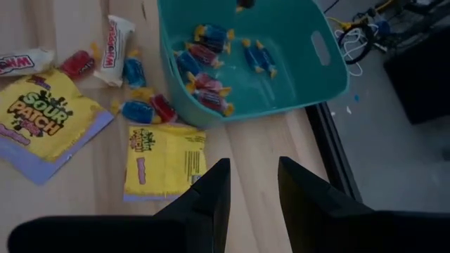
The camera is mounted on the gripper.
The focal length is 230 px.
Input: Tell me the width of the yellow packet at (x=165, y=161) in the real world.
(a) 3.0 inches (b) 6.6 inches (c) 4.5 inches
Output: (a) 3.0 inches
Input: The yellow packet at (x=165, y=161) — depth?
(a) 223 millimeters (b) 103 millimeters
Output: (a) 223 millimeters
